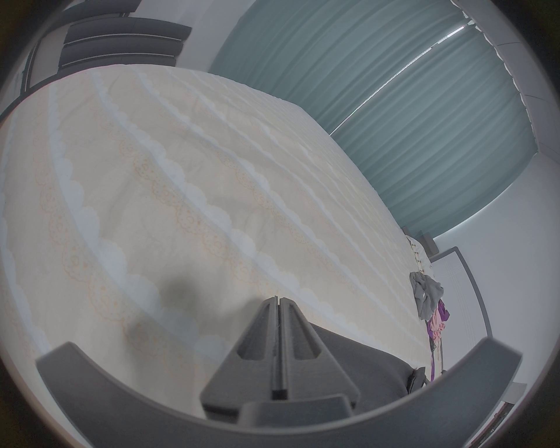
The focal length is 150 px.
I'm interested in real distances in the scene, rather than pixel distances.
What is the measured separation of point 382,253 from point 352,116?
1.322 meters

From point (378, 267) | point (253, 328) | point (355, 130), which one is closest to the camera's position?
point (253, 328)

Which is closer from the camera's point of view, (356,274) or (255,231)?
(255,231)

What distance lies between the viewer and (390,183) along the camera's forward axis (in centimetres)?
127.6

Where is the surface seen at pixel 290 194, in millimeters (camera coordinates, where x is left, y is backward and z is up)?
(-15, -204, 40)

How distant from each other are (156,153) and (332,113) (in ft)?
4.990

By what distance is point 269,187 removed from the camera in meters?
0.184

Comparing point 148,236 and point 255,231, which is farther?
point 255,231

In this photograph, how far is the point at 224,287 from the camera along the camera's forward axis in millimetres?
96

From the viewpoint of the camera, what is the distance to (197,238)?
0.100m

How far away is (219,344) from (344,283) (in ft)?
0.549

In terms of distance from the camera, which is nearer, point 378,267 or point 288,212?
point 288,212

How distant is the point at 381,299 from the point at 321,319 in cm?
19.0

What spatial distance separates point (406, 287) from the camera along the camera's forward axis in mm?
414

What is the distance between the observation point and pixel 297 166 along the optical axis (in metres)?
0.271

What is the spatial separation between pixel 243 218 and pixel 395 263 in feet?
1.787

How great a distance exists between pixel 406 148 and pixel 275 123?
142.4 centimetres

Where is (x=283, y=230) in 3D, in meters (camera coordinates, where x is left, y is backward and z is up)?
(-0.004, -0.161, -0.007)

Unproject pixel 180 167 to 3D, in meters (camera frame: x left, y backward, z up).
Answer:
(0.088, -0.115, 0.050)

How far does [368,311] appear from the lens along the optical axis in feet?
0.633

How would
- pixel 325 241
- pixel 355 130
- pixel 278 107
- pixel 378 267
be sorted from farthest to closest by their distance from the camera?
1. pixel 355 130
2. pixel 278 107
3. pixel 378 267
4. pixel 325 241

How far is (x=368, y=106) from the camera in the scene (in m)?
0.986

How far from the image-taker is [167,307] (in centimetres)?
6.8
